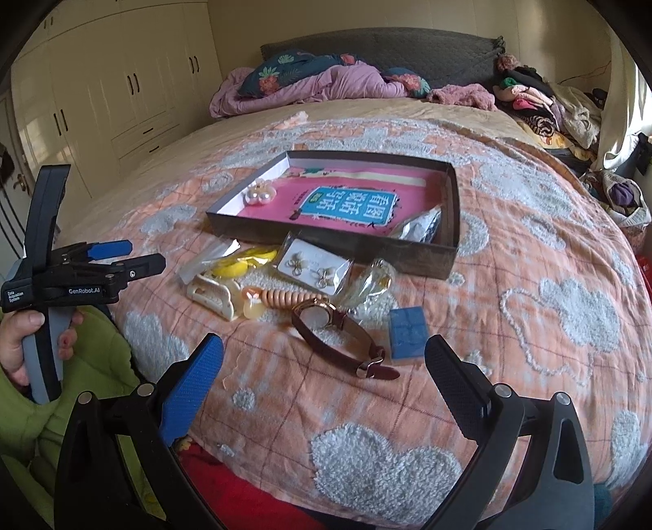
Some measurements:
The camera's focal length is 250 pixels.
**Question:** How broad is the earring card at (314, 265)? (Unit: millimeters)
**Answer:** 41 mm

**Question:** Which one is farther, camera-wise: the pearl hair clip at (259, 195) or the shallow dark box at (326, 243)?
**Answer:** the pearl hair clip

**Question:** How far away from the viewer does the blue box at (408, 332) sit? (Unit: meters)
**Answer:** 0.176 m

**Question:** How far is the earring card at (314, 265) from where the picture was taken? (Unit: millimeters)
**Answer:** 248 mm

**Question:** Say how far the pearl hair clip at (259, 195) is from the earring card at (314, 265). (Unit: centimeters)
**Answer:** 17.2 cm

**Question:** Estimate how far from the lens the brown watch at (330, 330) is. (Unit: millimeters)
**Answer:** 210 mm

